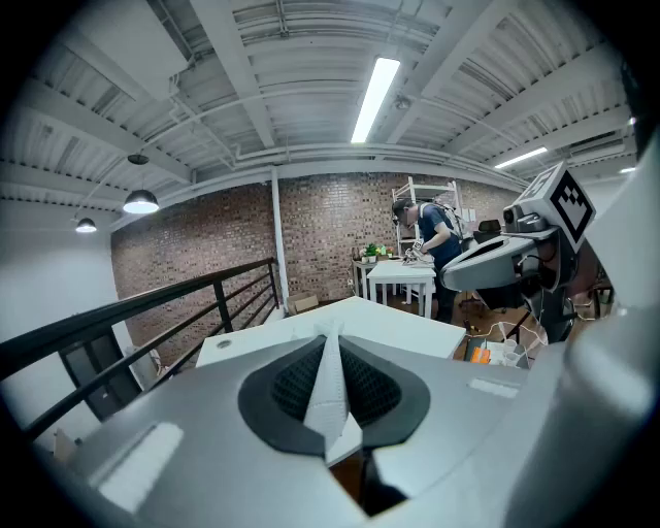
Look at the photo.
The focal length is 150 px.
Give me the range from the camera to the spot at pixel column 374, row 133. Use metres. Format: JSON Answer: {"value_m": 2.15}
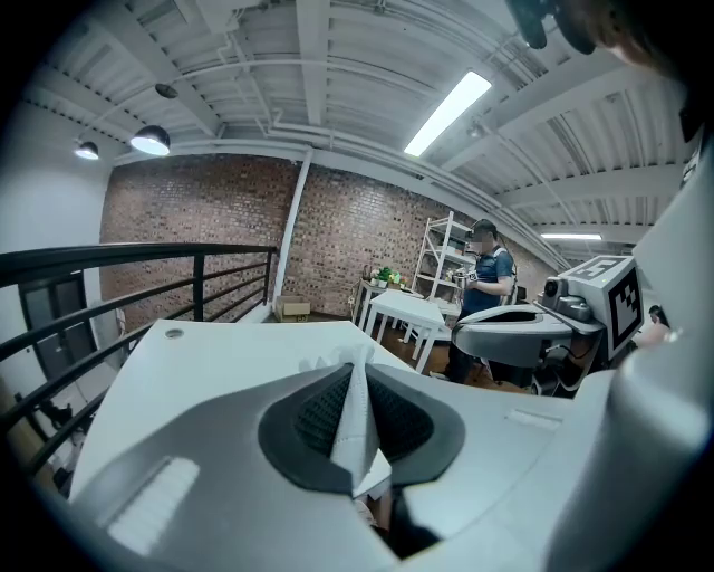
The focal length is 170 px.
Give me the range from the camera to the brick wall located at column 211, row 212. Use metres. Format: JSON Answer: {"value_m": 2.06}
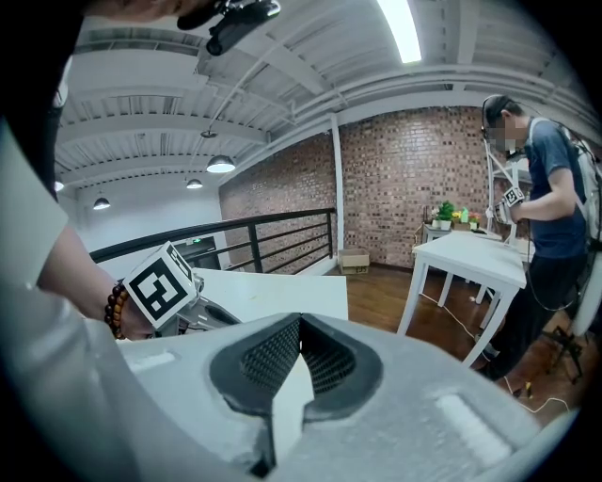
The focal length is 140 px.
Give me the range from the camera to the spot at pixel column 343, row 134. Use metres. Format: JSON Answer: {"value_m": 1.88}
